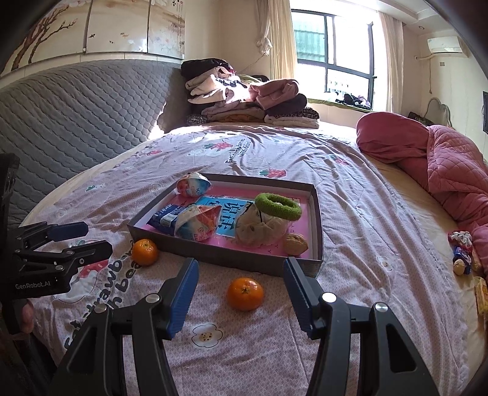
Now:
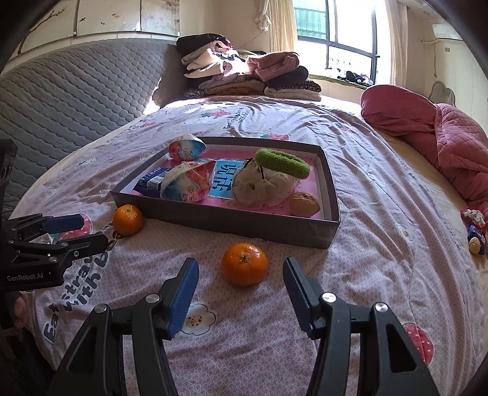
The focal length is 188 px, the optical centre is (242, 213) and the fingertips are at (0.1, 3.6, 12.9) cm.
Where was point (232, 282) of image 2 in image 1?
[236, 307]
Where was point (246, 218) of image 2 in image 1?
[246, 257]
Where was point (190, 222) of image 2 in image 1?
[199, 257]
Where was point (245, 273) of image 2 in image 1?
[245, 301]
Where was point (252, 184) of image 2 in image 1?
[252, 226]
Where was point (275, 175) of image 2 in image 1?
[271, 218]
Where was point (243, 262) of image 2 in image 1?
[244, 293]
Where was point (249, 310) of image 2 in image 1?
[249, 329]
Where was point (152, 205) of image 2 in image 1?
[166, 240]
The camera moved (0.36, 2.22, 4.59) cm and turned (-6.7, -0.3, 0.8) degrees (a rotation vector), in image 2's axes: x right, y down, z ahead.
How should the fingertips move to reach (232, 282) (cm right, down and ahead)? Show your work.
In image 1: (236, 307)
Lens distortion: small
Corrected for the turn = (236, 307) rotated by (6.7, 0.3, -0.8) degrees = (238, 281)
Shift in x = 238 - 232 = 6 px, too small to triangulate
Estimated depth ≈ 14.9 cm
Right of the camera ≈ -0.8 cm
Down from the camera ≈ 5.8 cm
From the fingertips = (right, down, depth) - fingertips = (-0.8, 5.8, 14.9) - (0.1, 3.6, 12.9) = (-0.9, 2.2, 2.0) cm
Between the fingers? no
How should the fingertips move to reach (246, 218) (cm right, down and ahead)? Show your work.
In image 1: (246, 257)
Lens distortion: too large to triangulate
Estimated depth ≈ 18.5 cm
Right of the camera = (x - centre x) * depth / focal length = (246 - 242) * 18.5 / 188 = 0.4 cm
Down from the camera = (y - centre y) * depth / focal length = (218 - 213) * 18.5 / 188 = 0.5 cm
From the fingertips = (right, down, depth) - fingertips = (0.4, 0.5, 18.5) - (0.1, 3.6, 12.9) = (0.3, -3.1, 5.6) cm
Between the fingers? no
